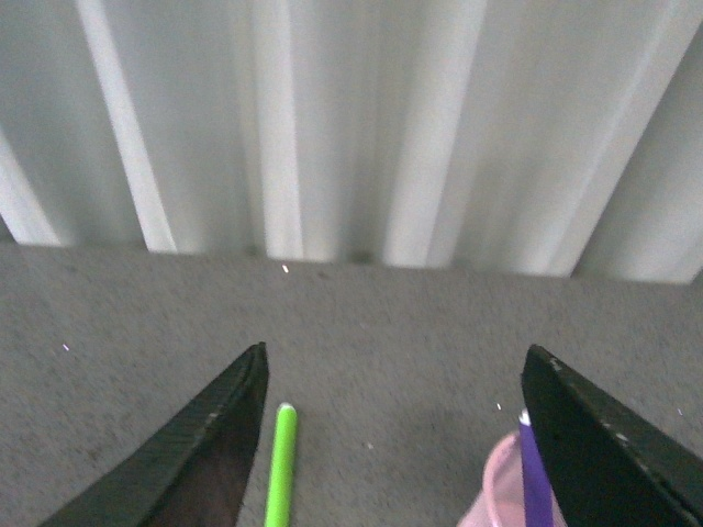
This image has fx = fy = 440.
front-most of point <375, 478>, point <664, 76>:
point <375, 478>
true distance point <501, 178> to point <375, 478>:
36 centimeters
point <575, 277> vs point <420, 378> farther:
point <575, 277>
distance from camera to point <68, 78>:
44 centimeters
